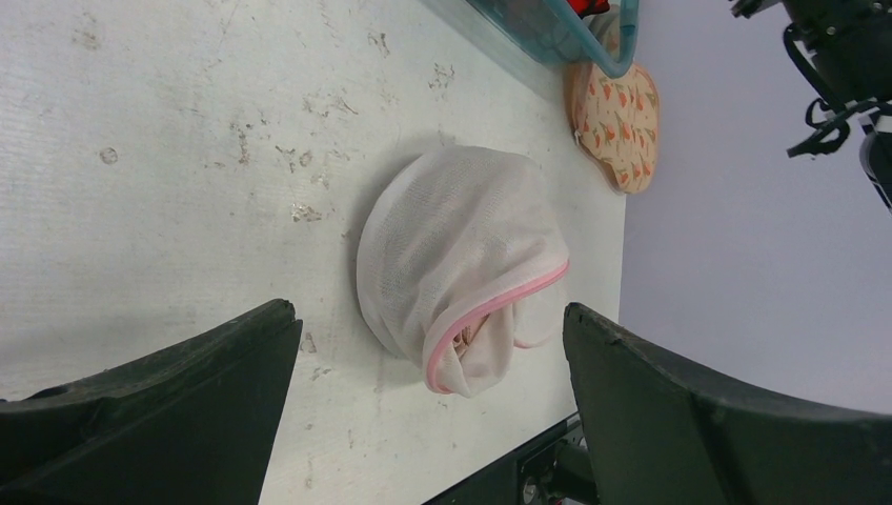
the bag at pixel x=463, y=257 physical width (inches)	5.1
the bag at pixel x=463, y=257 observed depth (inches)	9.9
